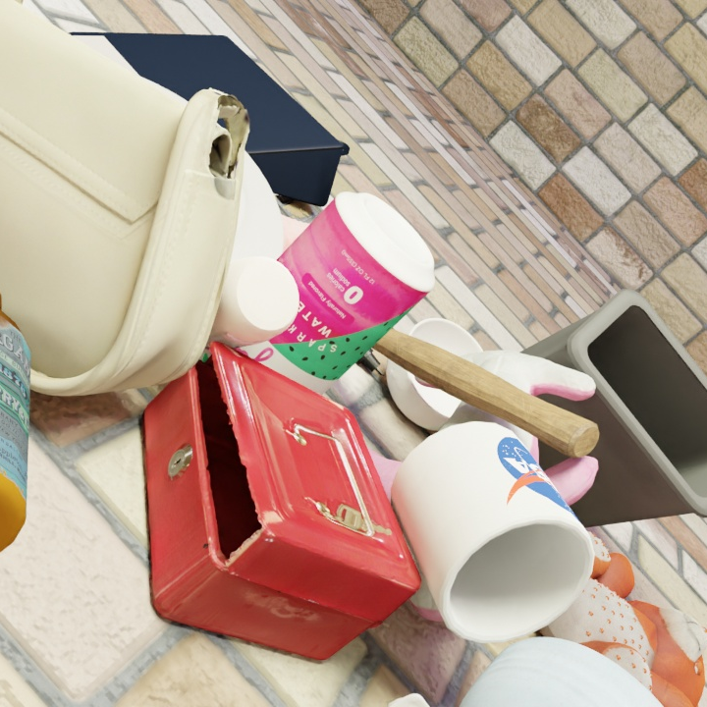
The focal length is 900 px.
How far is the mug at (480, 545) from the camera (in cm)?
53.0
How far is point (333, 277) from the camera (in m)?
0.57
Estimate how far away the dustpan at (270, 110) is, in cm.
90.4
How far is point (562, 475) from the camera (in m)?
0.62
